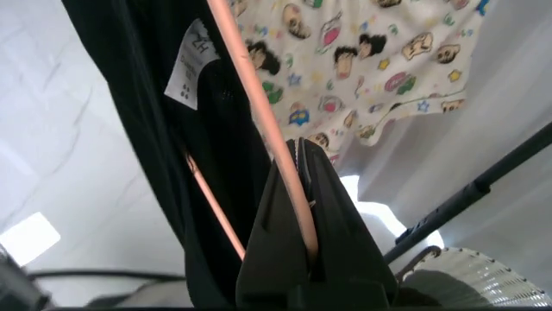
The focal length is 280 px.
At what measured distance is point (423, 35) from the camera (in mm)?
469

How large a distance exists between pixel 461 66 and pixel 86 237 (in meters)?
1.255

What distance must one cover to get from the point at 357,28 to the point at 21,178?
135.2 cm

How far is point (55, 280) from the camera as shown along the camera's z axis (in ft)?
3.133

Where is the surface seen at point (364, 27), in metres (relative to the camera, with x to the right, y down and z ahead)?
(0.140, -0.200, 0.421)

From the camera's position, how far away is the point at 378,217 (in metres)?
1.157

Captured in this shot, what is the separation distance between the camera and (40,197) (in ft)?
3.513

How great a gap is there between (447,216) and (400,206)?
692mm

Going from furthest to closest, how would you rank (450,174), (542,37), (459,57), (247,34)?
(450,174) → (542,37) → (459,57) → (247,34)

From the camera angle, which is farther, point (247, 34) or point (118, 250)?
point (118, 250)

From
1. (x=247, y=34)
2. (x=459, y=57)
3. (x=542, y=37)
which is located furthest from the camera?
(x=542, y=37)

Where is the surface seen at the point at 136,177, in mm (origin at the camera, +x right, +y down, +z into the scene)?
(-562, 80, 1143)

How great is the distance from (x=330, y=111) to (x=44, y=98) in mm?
1433

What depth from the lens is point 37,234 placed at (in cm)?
100.9

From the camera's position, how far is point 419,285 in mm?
833

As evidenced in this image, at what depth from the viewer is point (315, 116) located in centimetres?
54.8

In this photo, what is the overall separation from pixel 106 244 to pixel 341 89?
997mm

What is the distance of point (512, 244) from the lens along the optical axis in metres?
0.968

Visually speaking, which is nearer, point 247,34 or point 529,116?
point 247,34

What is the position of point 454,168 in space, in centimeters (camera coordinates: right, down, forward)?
(61.9, 3.4, 93.8)

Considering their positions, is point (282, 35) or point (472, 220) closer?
point (282, 35)

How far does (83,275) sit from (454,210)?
1143 millimetres

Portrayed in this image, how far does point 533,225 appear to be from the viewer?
87.9 cm
